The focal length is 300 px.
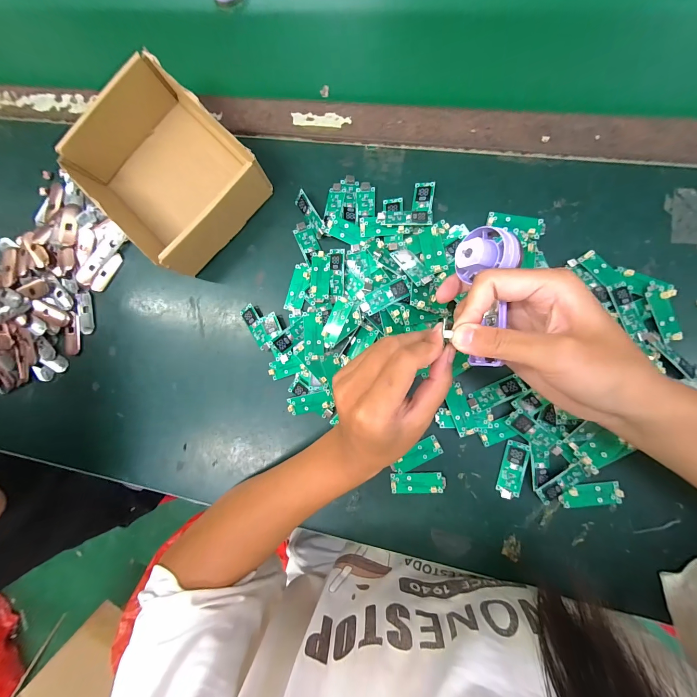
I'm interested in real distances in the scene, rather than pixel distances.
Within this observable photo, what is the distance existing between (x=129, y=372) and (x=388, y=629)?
1.155 ft

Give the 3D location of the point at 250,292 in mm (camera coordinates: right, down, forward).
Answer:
(-105, -60, 323)

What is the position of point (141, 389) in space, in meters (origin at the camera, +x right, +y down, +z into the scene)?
(-0.232, 0.046, 0.336)

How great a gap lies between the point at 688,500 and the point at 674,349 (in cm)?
13.0

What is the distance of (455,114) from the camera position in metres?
0.297

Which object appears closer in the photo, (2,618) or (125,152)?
(125,152)

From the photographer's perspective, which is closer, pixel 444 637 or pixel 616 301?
pixel 444 637

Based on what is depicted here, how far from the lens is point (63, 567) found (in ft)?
3.618

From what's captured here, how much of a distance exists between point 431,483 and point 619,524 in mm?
165

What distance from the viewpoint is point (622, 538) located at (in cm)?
26.6

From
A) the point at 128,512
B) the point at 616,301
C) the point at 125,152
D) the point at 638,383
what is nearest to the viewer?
the point at 638,383

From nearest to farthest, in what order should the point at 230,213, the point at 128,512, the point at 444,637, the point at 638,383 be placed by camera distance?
the point at 638,383, the point at 444,637, the point at 230,213, the point at 128,512

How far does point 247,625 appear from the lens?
24.9cm

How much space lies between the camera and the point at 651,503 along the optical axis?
263 mm

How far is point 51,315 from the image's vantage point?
345mm

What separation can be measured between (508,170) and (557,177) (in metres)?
0.044

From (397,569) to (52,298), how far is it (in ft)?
1.561

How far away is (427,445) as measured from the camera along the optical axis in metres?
0.290

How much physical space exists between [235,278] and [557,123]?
13.66 inches

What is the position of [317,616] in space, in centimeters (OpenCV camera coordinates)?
(-2.6, 22.4, 25.1)

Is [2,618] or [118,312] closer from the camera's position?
[118,312]

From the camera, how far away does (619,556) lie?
26.7cm

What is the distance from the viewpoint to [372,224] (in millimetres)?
297
